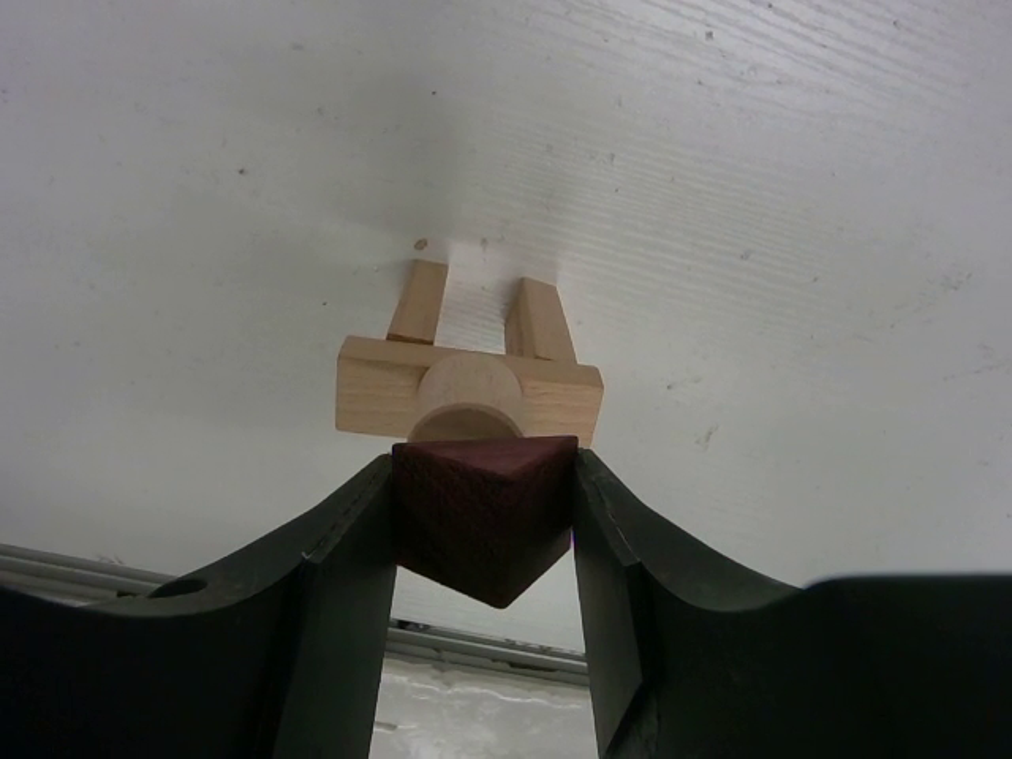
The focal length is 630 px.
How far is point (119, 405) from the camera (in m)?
0.28
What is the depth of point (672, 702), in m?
0.06
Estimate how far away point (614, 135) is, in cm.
22.8
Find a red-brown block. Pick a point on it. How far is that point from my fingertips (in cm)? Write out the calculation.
Where the fingertips would meet: pixel (487, 465), depth ≈ 14.9 cm
Red-brown block: pixel (483, 514), depth ≈ 12.4 cm
Ahead = object depth − fingertip depth = 12.4 − 14.9 = -2.5 cm
Right of the fingertips ≈ 0.0 cm
Down from the fingertips ≈ 0.7 cm
Straight-line distance = √(ahead² + right² + down²) = √((-2.5)² + 0.0² + 0.7²) = 2.6 cm
